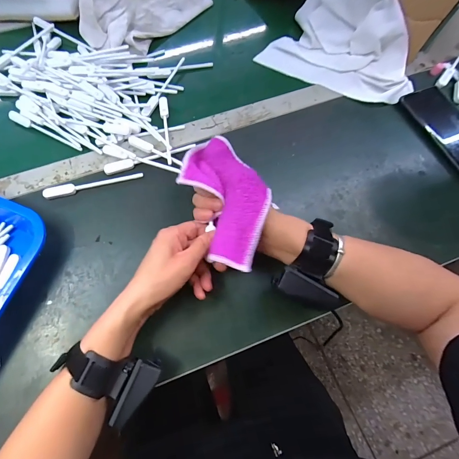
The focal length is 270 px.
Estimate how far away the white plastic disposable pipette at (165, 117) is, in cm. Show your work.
Endpoints: (162, 96), (169, 165)
True span ≈ 11.2 cm
Span in pixels = √((169 - 162)² + (165 - 96)²) = 69 px
Distance = focal length × true span / span in pixels = 270 × 11.2 / 69 = 43.8 cm
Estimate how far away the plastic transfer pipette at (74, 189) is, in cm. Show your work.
Endpoints: (42, 195), (143, 174)
True span ≈ 15.4 cm
Span in pixels = √((143 - 42)² + (195 - 174)²) = 103 px
Distance = focal length × true span / span in pixels = 270 × 15.4 / 103 = 40.4 cm
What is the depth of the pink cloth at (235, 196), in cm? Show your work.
Endpoints: (202, 143), (251, 269)
True span ≈ 16.0 cm
Span in pixels = √((251 - 202)² + (269 - 143)²) = 135 px
Distance = focal length × true span / span in pixels = 270 × 16.0 / 135 = 32.0 cm
